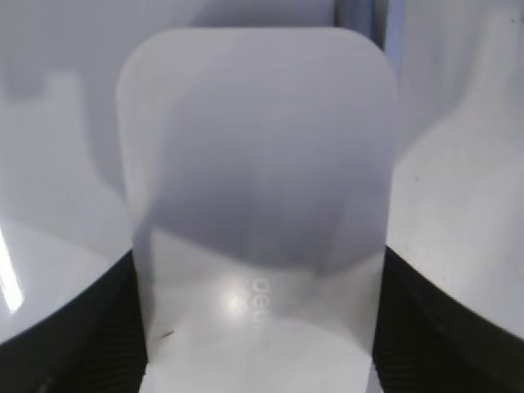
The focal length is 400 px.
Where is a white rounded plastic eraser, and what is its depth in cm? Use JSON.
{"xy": [258, 197], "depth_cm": 9.1}
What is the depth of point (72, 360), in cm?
6.5
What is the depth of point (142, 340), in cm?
10.2
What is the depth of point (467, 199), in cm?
14.3
